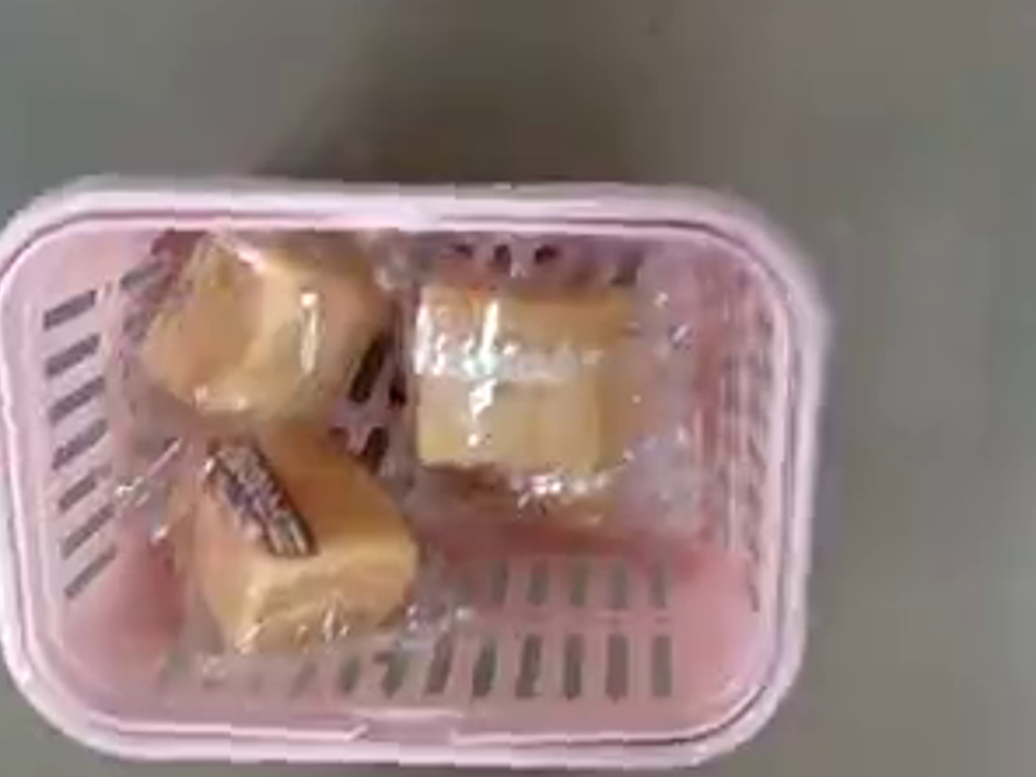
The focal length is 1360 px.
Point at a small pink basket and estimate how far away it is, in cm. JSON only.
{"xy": [603, 656], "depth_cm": 53.1}
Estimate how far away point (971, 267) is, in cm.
57.8
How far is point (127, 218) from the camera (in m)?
0.437
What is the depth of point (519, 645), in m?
0.532
